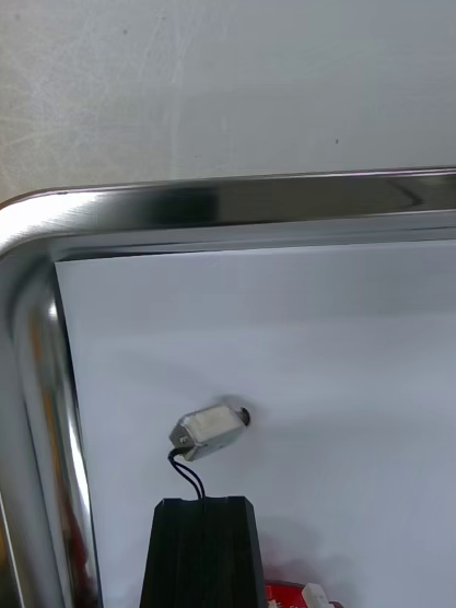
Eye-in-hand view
Q1. Does point (306, 255) or the metal tray seen at (11, 288) sit farther from the camera?
A1. point (306, 255)

Q2. Tell me the distance from the camera to point (45, 235).
A2. ~11cm

Q3. quick q: point (308, 554) farther from cam than point (352, 142)? Return a boolean.
A3. true

Q4. What's the z-distance of point (100, 154) from the camera?
A4. ~13cm

